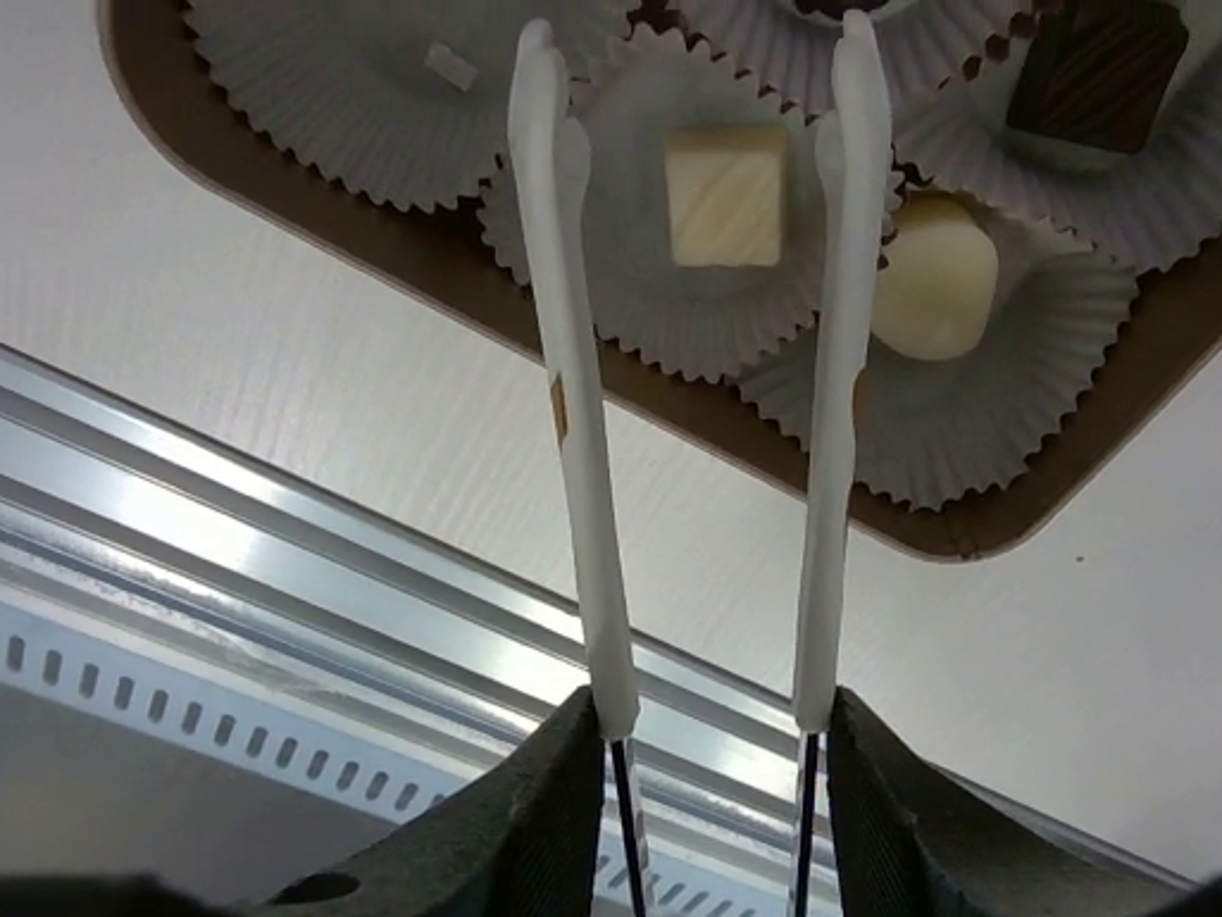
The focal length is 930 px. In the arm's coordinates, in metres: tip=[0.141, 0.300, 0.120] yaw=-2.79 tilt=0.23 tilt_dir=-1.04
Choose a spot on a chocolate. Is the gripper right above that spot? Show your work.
Chocolate: at (1101, 60)
Going straight down, the gripper lands at: (732, 400)
Offset right in the image ≈ 0.070 m
Offset up in the image ≈ 0.080 m
Image right, in the arm's axes = (cos(yaw), sin(yaw)) = (cos(-2.79), sin(-2.79)) = (-0.939, -0.344)
Image up, in the arm's axes = (-sin(yaw), cos(yaw)) = (0.344, -0.939)
Move = offset right · image right + offset up · image up = 0.070 · (-0.939, -0.344) + 0.080 · (0.344, -0.939) = (-0.038, -0.099) m
New position = tip + move = (0.141, 0.300) + (-0.038, -0.099) = (0.103, 0.201) m
Distance to move = √((-0.038)² + (-0.099)²) = 0.106 m
Lined up (within 0.02 m)? 0.106 ≥ 0.02, so no
